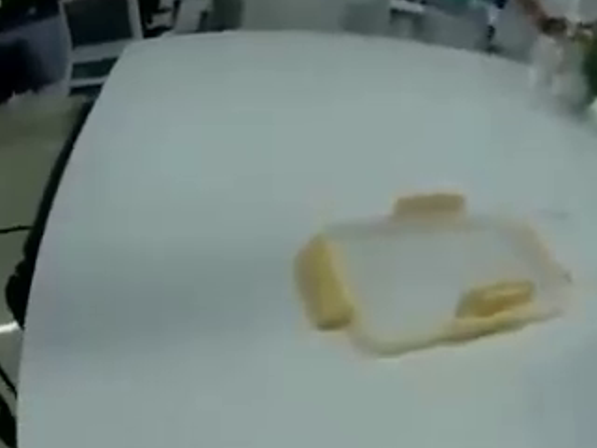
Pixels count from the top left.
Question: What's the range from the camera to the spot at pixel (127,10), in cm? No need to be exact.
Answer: 155 cm

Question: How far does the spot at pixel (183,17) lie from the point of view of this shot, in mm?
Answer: 2577 mm

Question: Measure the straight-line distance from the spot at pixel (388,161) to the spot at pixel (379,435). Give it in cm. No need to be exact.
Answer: 29 cm

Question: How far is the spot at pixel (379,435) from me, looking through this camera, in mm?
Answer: 168 mm

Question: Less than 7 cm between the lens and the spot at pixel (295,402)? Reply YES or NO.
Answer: NO

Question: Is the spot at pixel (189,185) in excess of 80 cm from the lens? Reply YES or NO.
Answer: NO

